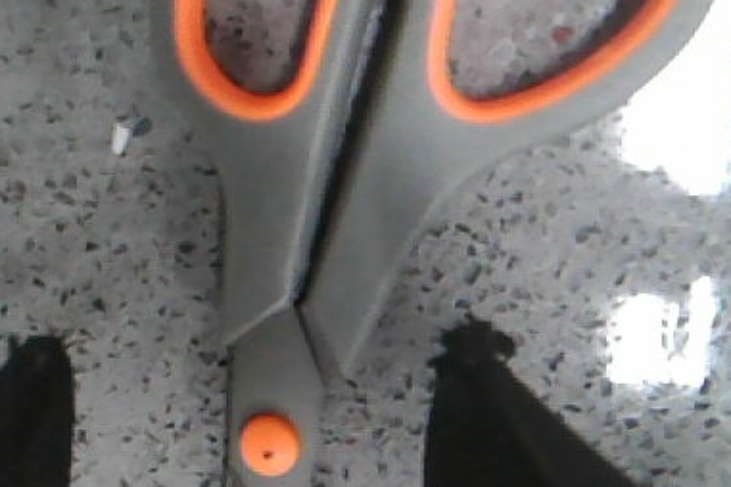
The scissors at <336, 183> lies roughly 1.7 in from the fingertips.
